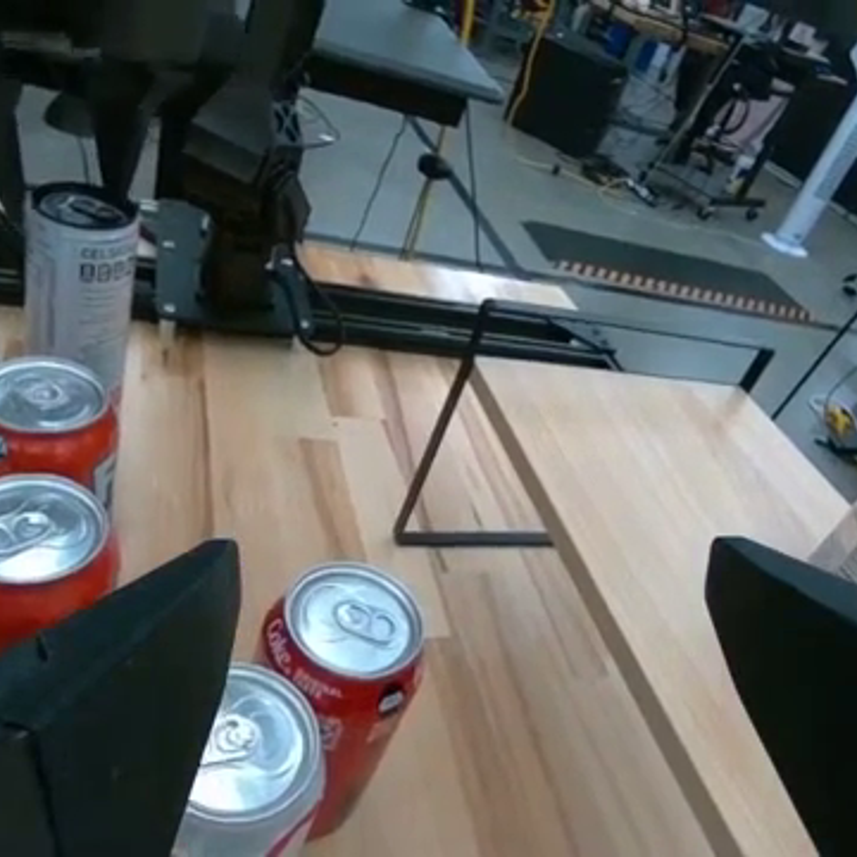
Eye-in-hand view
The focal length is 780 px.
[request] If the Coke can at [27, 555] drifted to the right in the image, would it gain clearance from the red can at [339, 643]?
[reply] no
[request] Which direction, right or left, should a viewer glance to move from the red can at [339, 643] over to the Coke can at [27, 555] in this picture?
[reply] left
